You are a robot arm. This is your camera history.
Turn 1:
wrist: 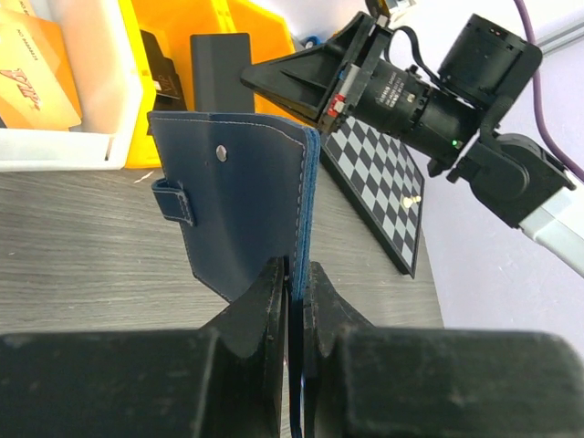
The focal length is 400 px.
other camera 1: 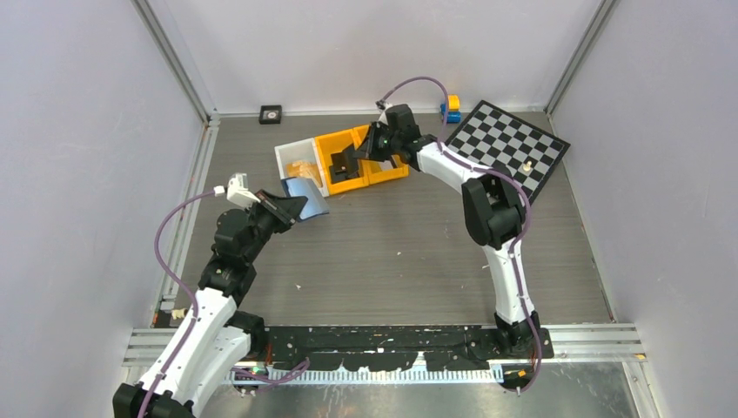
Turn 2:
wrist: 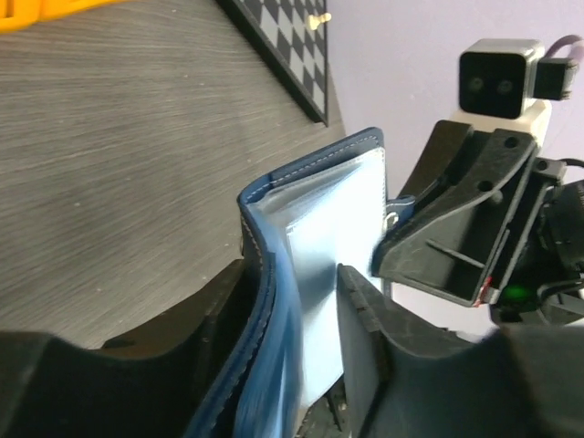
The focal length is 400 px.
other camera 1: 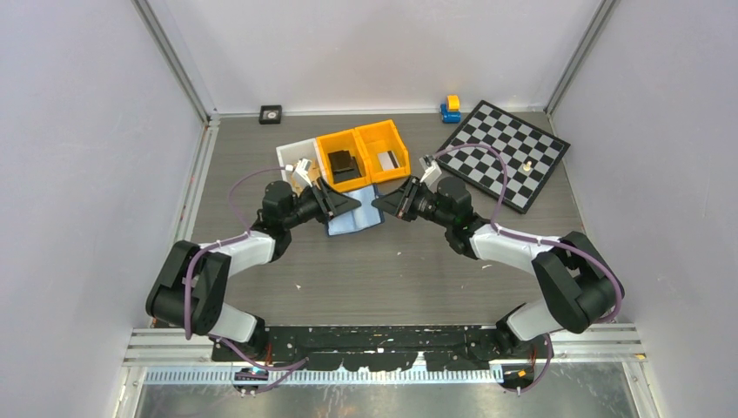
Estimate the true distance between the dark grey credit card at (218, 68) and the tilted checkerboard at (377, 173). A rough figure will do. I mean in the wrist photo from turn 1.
Best guess: 427 millimeters.

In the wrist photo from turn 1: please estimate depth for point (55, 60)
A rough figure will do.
Roughly 313 millimeters from the viewpoint.

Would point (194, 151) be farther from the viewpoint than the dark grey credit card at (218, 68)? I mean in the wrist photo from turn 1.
No

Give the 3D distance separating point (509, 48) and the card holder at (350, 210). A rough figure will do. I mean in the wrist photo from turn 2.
Close to 158 millimeters.

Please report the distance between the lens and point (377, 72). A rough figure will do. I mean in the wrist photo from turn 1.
338 millimeters from the camera.

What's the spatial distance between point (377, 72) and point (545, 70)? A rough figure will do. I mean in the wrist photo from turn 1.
Roughly 654 millimeters.

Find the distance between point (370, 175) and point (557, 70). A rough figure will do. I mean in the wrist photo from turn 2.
~156 millimeters

